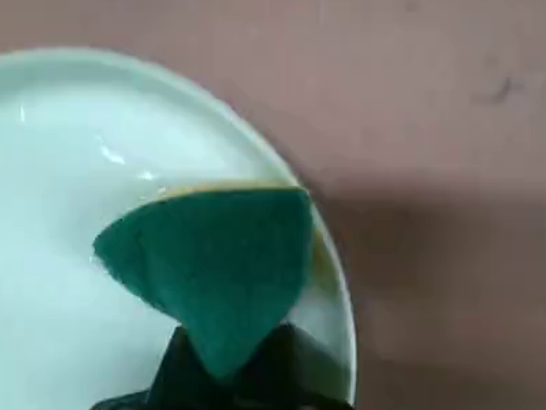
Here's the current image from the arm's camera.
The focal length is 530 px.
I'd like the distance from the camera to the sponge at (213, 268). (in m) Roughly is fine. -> about 0.14m
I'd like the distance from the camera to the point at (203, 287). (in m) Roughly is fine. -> about 0.13m
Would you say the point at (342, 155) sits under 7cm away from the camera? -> no
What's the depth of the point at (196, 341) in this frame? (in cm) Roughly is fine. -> about 13cm
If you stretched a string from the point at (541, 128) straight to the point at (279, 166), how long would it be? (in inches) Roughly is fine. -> about 3in
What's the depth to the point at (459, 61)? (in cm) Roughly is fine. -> about 15cm
